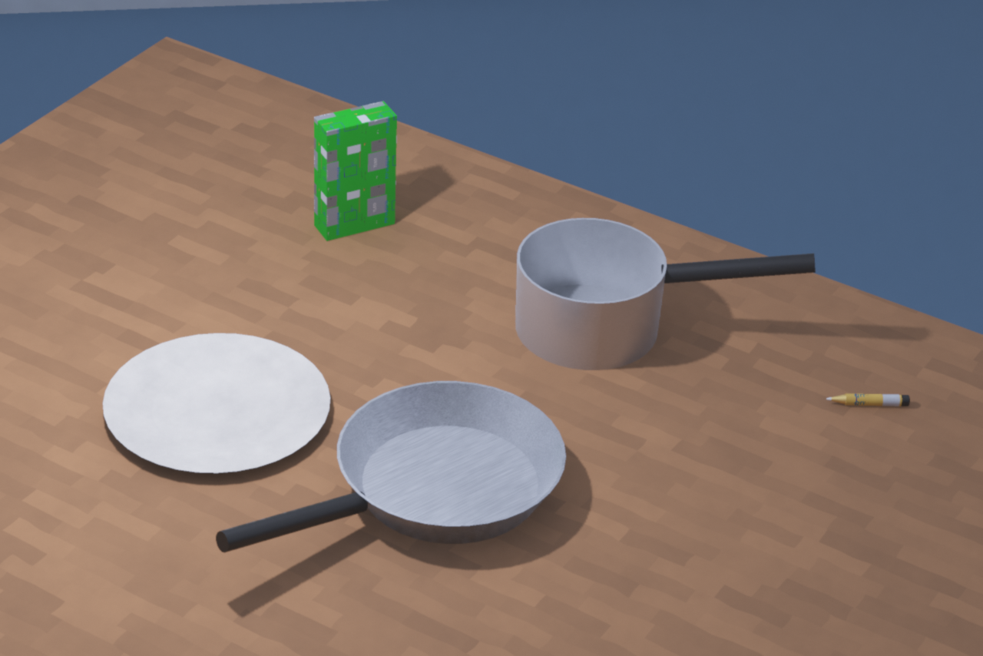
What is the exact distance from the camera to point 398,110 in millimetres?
4622

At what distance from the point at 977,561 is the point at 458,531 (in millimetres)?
538

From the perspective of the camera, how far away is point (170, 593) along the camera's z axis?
7.854 feet

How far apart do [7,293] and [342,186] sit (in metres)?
0.41

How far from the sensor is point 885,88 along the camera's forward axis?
15.630 ft

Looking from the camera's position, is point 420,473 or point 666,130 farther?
point 666,130

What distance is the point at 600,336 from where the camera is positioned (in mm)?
2689

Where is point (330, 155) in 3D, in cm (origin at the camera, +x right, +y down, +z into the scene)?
(-18.9, -20.3, 283.4)

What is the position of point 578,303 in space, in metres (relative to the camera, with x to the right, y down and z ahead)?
(0.096, -0.028, 2.662)

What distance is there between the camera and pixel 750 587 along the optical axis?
243.6 cm

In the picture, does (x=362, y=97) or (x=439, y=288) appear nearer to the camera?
(x=439, y=288)

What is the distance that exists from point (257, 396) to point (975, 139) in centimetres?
234.6

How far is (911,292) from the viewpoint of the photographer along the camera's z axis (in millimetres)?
4201

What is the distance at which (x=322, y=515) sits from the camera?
2.42m

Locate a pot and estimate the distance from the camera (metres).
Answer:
[604, 276], 2.835 metres

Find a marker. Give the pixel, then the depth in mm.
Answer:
(872,399), 2678 mm

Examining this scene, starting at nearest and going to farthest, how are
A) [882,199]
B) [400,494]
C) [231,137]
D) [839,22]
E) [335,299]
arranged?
[400,494], [335,299], [231,137], [882,199], [839,22]

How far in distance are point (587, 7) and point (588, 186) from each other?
2.238 ft

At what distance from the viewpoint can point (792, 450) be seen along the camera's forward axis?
2617mm
